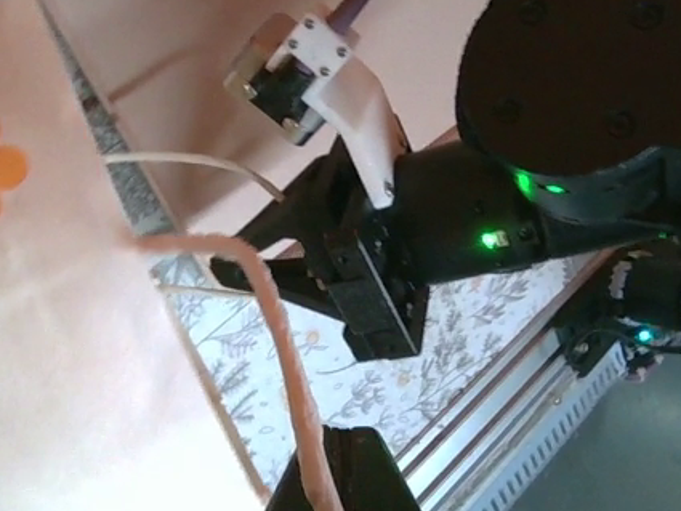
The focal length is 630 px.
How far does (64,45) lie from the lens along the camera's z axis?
299mm

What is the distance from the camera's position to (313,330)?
405mm

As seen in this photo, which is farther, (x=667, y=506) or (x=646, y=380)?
(x=667, y=506)

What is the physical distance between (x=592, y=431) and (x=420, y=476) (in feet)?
0.724

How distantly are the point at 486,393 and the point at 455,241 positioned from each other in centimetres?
30.1

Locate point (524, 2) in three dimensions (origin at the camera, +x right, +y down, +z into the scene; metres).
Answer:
(0.048, -0.065, 0.160)

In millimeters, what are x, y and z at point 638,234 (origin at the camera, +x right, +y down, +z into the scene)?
(97, -7, 204)

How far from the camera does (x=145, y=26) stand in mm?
318

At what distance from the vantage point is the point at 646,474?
671 millimetres

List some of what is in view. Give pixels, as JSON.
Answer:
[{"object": "pale cord", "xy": [279, 338]}]

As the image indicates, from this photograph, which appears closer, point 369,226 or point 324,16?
point 324,16

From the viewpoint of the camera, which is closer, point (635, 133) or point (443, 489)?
point (635, 133)

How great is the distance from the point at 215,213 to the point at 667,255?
42.3 cm

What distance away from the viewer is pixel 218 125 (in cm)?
34.8

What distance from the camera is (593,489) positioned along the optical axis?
0.616 meters

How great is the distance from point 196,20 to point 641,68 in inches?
9.94

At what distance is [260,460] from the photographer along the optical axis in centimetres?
39.5

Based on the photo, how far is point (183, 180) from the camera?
34.1cm
